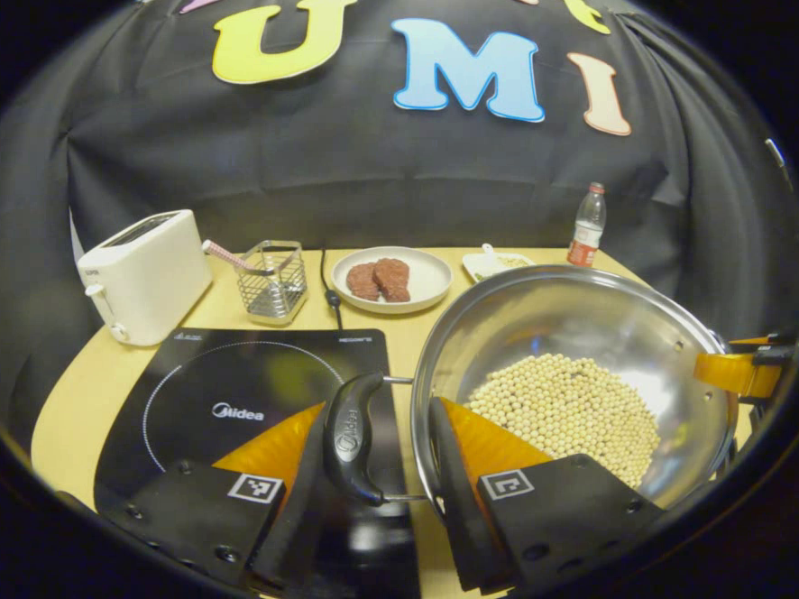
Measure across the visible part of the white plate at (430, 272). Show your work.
Actual span ~ 21.3 cm
Edges: (332, 280), (451, 280)
Span in pixels = 451 - 332 = 119 px
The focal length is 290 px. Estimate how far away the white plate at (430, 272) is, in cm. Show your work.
Depth = focal length * actual span / span in pixels = 290 * 21.3 / 119 = 51.9 cm
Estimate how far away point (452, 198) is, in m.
0.606
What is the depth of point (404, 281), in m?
0.505
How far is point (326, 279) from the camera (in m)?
0.539
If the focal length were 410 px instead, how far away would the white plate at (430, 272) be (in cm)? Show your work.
Depth = focal length * actual span / span in pixels = 410 * 21.3 / 119 = 73.4 cm
